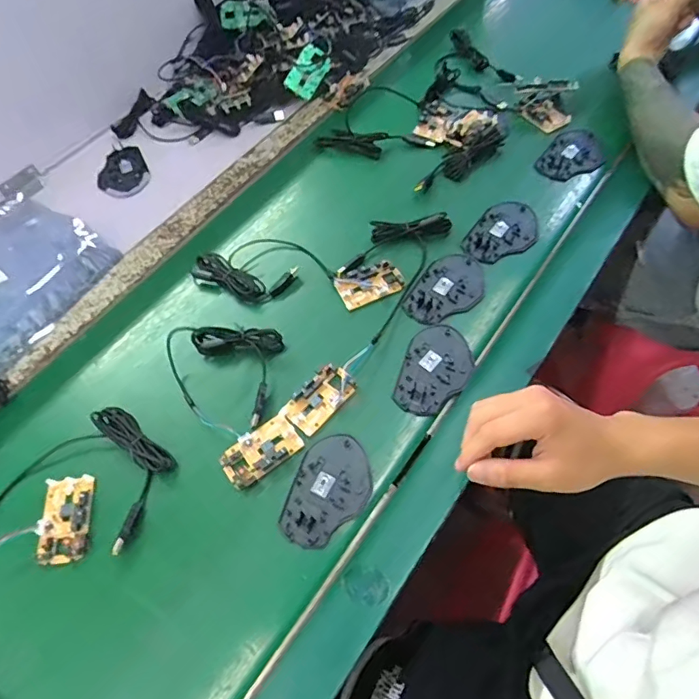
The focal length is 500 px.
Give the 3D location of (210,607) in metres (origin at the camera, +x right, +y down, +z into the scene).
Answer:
(-0.125, 0.231, 0.448)

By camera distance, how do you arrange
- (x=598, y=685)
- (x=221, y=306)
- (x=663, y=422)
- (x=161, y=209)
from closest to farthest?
(x=663, y=422)
(x=598, y=685)
(x=221, y=306)
(x=161, y=209)

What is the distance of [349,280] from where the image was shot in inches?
23.58

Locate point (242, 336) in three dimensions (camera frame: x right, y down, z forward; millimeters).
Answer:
(-120, -14, 563)

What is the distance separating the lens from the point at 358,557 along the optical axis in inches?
17.79

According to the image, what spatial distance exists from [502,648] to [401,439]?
0.948 feet

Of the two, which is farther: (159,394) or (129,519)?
(159,394)

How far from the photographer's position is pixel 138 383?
56.3 cm

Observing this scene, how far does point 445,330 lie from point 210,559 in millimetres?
337

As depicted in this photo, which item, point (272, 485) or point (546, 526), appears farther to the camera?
point (546, 526)

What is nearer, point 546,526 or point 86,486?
point 86,486

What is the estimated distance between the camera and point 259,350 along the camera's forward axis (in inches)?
22.09

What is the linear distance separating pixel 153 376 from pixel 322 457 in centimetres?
21.9

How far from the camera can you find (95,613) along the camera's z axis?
45.0cm

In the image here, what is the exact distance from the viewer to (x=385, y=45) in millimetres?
917

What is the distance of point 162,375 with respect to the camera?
562mm

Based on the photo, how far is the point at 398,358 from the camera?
1.800 ft

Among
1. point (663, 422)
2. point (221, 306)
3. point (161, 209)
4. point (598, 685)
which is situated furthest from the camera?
point (161, 209)

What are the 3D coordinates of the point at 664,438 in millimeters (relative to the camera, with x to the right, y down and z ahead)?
(243, 68, 386)

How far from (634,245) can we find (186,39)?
0.827 meters

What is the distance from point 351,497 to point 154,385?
25.5 centimetres

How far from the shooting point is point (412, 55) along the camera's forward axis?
3.293 feet

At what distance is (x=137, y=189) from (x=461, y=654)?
76.6 centimetres
